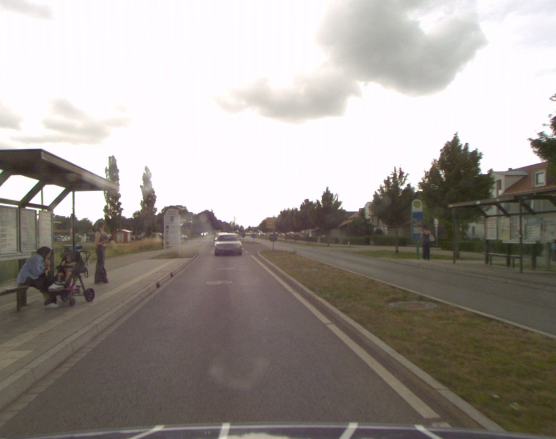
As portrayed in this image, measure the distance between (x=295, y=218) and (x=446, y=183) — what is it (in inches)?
1546

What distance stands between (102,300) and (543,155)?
12.7 m

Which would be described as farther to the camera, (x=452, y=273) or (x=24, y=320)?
(x=452, y=273)

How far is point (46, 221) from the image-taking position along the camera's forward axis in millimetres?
7798

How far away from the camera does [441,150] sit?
2208cm

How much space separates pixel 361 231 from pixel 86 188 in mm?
61223

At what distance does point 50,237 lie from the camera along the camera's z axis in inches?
310

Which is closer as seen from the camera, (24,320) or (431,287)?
(24,320)

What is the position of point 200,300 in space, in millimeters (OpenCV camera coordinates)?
(-1959, 1975, 8882)

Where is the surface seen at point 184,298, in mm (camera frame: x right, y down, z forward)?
(-2418, 2005, 9162)

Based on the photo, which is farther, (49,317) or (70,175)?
(49,317)

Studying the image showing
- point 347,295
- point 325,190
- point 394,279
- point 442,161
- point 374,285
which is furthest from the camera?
point 325,190

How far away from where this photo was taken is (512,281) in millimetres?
11863

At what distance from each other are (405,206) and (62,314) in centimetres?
2473

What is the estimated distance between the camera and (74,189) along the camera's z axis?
6932 mm

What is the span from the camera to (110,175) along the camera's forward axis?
72.0 meters

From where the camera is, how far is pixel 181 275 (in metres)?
14.1

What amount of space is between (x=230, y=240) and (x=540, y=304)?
806 inches

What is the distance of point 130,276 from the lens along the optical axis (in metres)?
12.7

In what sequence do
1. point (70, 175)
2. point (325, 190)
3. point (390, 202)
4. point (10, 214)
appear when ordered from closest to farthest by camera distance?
point (70, 175), point (10, 214), point (390, 202), point (325, 190)

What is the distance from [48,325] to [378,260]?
17.8 meters

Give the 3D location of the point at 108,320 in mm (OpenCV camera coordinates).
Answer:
(-3038, 1790, 6234)

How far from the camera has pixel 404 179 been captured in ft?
94.8
